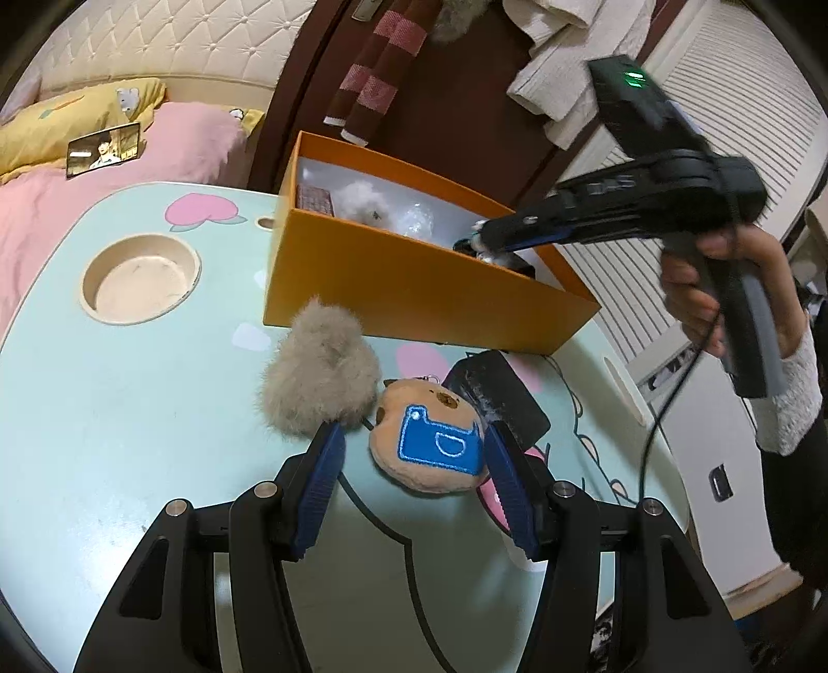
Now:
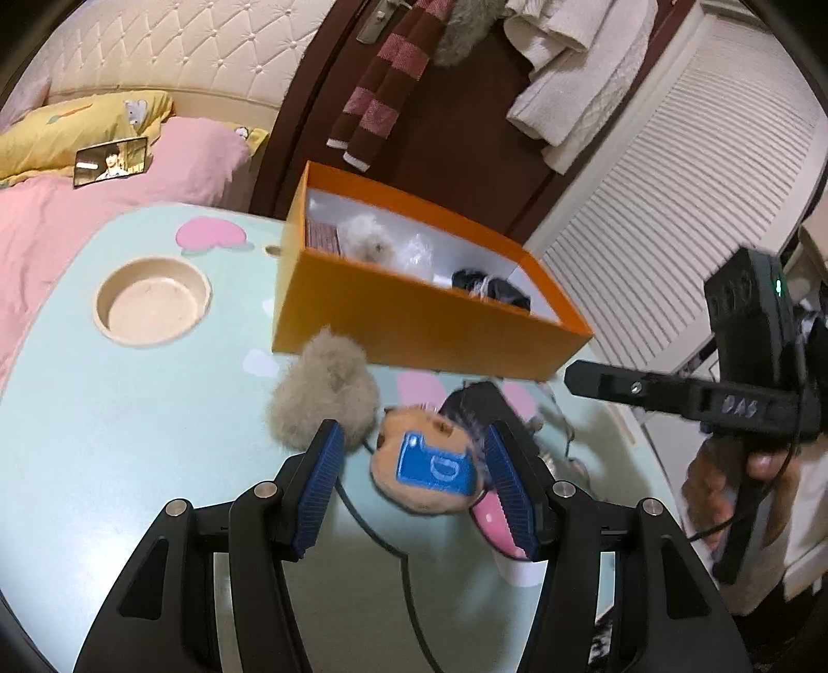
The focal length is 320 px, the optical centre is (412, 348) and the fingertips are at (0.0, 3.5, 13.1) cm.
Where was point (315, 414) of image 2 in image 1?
[312, 396]
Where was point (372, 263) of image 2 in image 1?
[368, 226]
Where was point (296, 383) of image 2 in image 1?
[290, 365]
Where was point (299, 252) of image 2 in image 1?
[288, 214]
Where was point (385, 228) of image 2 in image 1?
[383, 196]
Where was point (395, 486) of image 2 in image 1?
[396, 465]
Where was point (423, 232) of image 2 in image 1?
[422, 202]
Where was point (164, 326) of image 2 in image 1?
[152, 303]
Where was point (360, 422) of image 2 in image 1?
[360, 400]
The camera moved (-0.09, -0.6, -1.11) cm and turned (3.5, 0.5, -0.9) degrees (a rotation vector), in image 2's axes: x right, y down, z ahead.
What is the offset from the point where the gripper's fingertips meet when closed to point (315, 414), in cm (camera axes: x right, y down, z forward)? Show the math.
Match in image 1: (312, 396)
Lens distortion: small
Corrected for the turn = (312, 396) rotated by (-3.5, -0.5, 0.9) degrees = (307, 415)
Shift in x = 307 - 315 = -8 px, too small to triangulate
Depth: about 12.8 cm
Right of the camera: about -4.1 cm
Down from the camera: about 2.8 cm
Offset = (right, down, depth) - fingertips = (-4.1, 2.8, 12.8) - (0.0, 3.5, 13.1) = (-4.1, -0.7, -0.3) cm
Would the fingertips close on that exact spot? maybe
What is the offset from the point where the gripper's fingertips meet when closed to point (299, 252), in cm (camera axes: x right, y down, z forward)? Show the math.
Match in image 1: (288, 214)
Lens distortion: too large to triangulate
Depth: about 12.3 cm
Right of the camera: about -4.7 cm
Down from the camera: about -4.0 cm
Offset = (right, down, depth) - fingertips = (-4.7, -4.0, 12.3) - (0.0, 3.5, 13.1) = (-4.7, -7.5, -0.8) cm
Would the fingertips close on that exact spot? no
